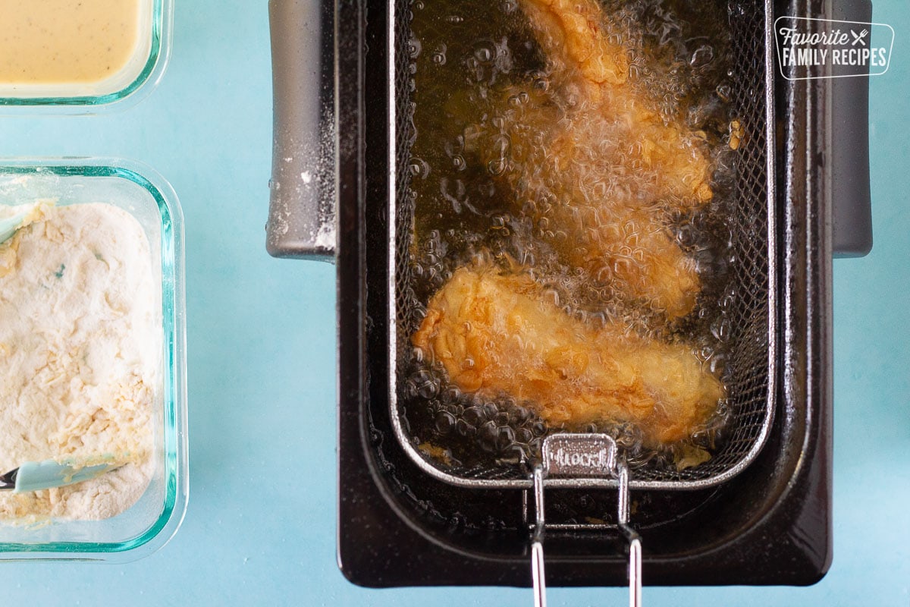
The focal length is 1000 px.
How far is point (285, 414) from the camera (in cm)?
48.8
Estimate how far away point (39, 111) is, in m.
0.48
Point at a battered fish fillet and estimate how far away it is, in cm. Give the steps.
Location: (563, 360)
Opposite edges: (428, 310), (713, 411)
Size in the image = sqrt((713 - 428)^2 + (411 - 310)^2) = 302 px
Actual size ≈ 13.0 cm
Distance = focal length * actual size / size in the image = 1000 * 13.0 / 302 = 43.0 cm
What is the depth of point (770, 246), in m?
0.39
